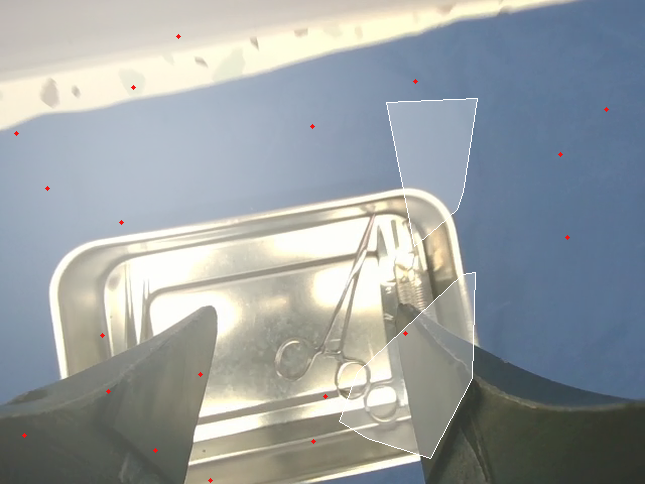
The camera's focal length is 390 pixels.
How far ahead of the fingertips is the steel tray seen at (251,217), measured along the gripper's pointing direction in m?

0.101 meters

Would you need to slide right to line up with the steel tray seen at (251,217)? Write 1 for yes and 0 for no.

0

